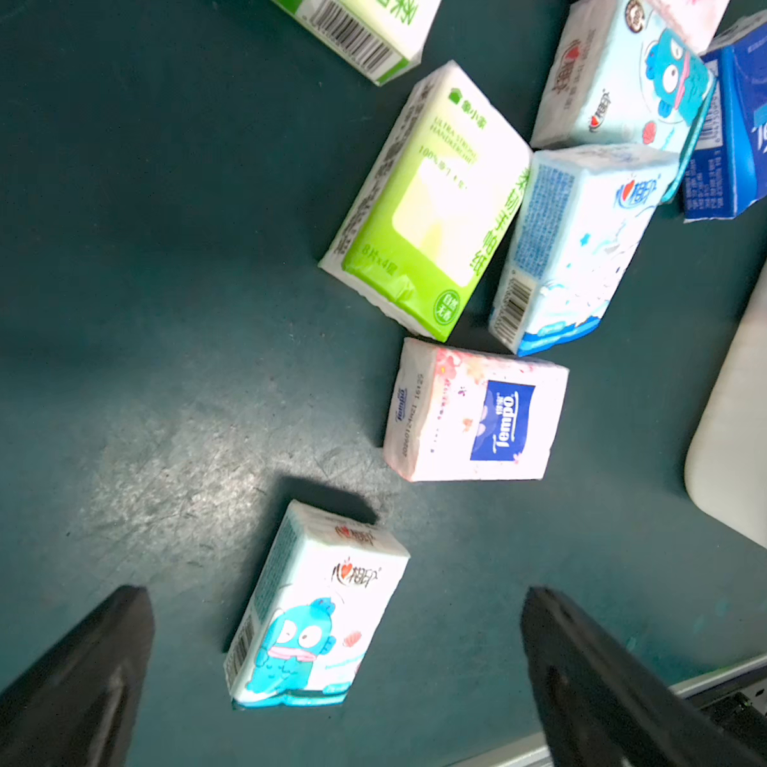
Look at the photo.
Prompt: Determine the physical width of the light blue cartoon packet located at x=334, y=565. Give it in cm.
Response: roughly 5.3 centimeters

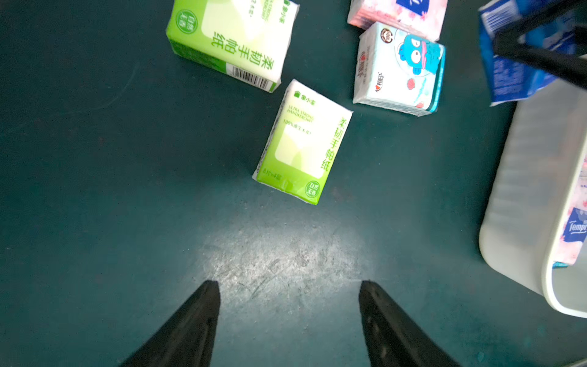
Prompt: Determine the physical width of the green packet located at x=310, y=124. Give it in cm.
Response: roughly 5.0 centimeters

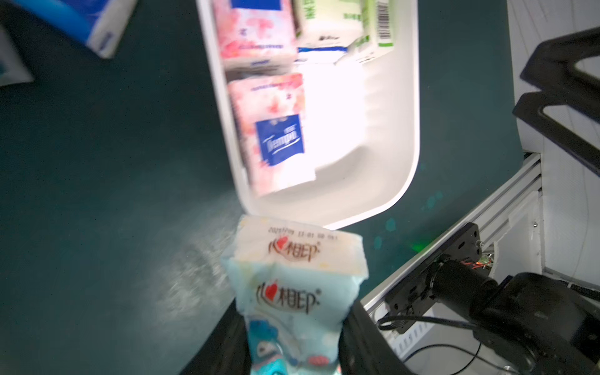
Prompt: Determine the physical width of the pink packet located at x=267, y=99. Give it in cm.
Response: roughly 4.5 centimeters

